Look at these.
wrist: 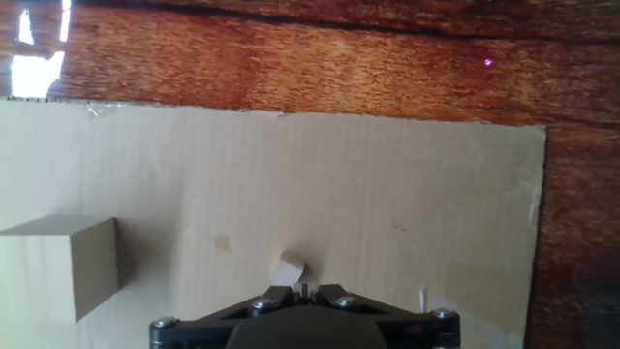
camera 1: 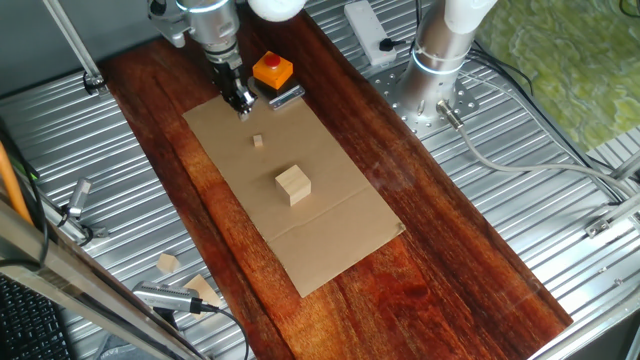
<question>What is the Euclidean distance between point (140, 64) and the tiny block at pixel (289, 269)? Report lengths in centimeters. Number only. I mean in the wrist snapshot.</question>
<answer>19.6</answer>
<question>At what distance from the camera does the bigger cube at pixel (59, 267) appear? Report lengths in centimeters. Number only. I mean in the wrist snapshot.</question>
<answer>29.1</answer>
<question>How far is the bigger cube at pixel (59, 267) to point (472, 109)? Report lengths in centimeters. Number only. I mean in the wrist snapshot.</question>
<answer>31.2</answer>
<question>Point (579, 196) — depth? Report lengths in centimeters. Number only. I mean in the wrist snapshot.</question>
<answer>33.6</answer>
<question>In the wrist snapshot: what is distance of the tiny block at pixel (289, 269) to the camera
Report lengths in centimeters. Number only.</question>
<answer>32.9</answer>
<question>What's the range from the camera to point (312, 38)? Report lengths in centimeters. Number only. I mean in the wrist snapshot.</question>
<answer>33.4</answer>
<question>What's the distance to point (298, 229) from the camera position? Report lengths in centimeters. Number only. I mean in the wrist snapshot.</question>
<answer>34.2</answer>
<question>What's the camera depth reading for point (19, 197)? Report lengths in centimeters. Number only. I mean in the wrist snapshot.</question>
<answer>35.1</answer>
